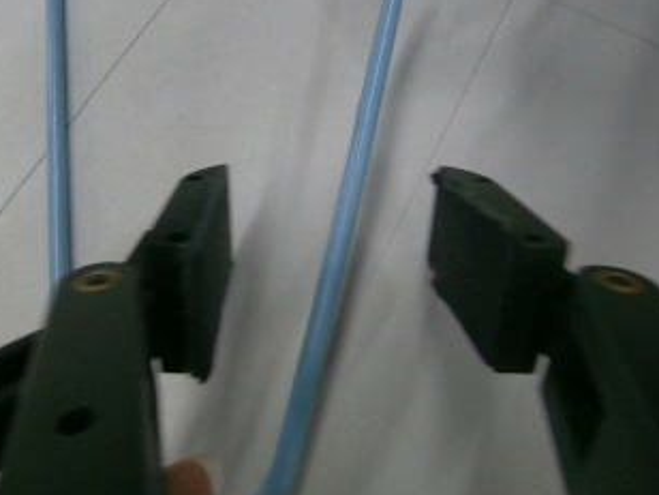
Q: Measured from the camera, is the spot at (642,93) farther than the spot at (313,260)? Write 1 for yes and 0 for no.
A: 1
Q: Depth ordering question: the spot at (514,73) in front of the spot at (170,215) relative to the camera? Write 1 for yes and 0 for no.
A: 0
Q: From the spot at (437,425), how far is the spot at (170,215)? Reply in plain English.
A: The distance separating the spot at (437,425) and the spot at (170,215) is roughly 77 mm.
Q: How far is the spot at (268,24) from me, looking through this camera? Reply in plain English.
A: The camera depth at the spot at (268,24) is 136 mm.
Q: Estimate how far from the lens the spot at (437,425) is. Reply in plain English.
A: Seen from the camera, the spot at (437,425) lies at a depth of 109 mm.
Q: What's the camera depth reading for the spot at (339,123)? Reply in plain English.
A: The spot at (339,123) sits 128 mm from the camera.
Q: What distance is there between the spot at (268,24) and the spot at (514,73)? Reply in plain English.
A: In the real scene, the spot at (268,24) and the spot at (514,73) are separated by 74 mm, point to point.
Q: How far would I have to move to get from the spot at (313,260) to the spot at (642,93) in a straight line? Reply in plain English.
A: Taking depth into account, the spot at (313,260) and the spot at (642,93) are 110 mm apart.
